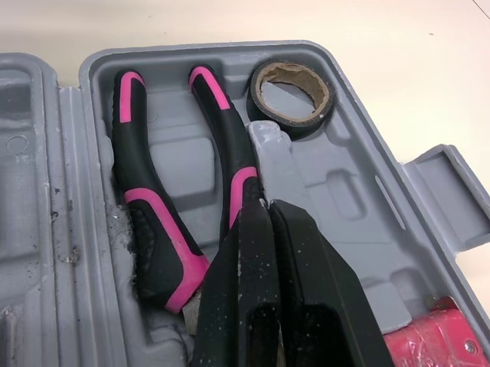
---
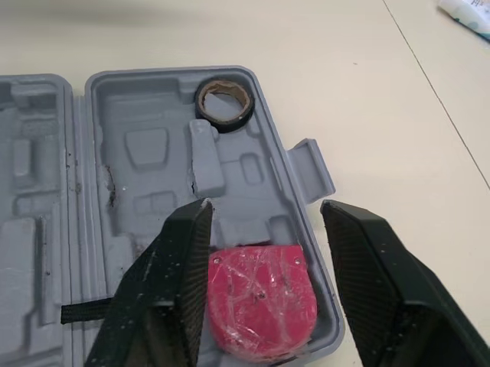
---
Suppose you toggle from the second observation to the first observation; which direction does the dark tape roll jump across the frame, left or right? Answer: Right.
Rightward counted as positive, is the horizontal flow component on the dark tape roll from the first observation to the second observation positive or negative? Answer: Negative.
